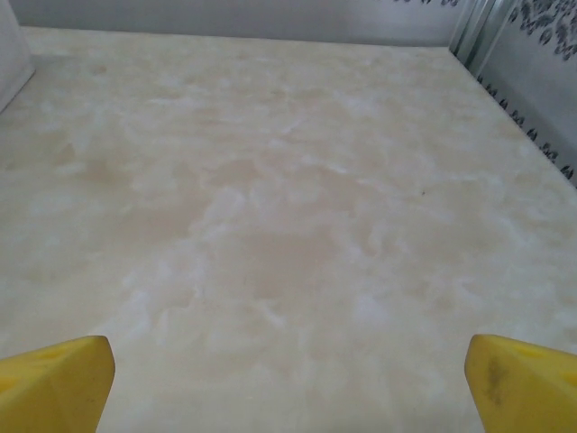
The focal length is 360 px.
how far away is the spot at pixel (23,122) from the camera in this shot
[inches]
Depth: 9.9 inches.
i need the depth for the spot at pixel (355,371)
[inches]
Depth: 6.3 inches.
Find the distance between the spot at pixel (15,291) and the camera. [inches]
I'd say 6.6 inches.
